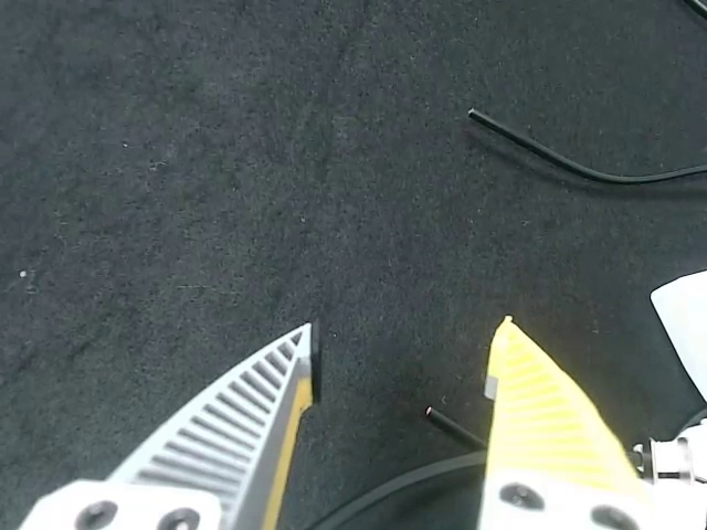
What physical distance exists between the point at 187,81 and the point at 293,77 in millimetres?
46

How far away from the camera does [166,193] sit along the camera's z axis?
0.200 m

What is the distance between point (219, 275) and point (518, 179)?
0.445 ft

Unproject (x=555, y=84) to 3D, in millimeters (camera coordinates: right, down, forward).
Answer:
(103, -84, 243)

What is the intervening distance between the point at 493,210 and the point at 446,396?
0.082 metres

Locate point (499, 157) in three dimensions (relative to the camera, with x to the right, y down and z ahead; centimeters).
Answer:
(7.1, -4.5, 22.6)

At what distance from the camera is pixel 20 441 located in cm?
16.7

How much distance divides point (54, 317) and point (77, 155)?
66 mm

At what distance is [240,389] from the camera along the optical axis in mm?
102

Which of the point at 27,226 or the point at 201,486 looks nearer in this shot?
the point at 201,486

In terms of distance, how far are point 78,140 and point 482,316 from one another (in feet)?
0.578

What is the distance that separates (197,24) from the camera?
227 millimetres

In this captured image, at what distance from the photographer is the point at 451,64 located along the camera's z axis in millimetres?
239

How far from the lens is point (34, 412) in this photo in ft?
0.558

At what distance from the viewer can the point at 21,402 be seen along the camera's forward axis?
0.559 feet

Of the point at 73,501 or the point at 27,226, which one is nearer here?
the point at 73,501

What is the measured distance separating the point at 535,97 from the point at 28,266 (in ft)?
0.746

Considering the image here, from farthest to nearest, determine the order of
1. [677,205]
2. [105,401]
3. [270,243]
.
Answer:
[677,205]
[270,243]
[105,401]

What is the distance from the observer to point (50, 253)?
0.614 feet

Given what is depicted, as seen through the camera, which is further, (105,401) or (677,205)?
(677,205)

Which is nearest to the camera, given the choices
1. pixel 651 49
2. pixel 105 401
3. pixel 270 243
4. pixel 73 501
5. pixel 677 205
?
pixel 73 501

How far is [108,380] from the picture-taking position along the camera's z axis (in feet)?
0.577

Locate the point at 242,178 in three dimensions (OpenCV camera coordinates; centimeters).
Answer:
(-4.1, -3.3, 20.6)
